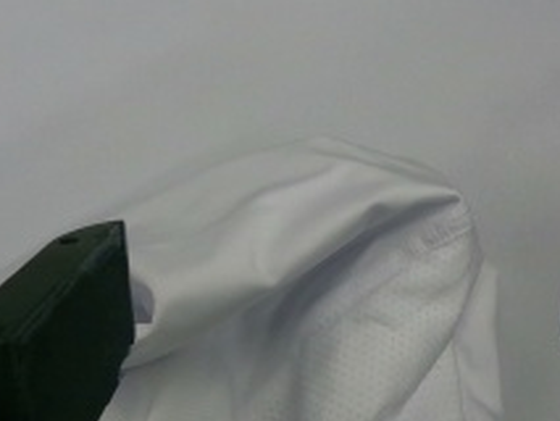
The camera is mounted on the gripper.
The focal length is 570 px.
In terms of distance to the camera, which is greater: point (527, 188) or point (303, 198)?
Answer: point (527, 188)
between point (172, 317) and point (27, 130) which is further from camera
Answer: point (27, 130)
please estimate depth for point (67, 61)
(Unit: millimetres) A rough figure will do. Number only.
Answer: 295
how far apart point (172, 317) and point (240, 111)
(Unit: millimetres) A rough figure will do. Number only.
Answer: 169
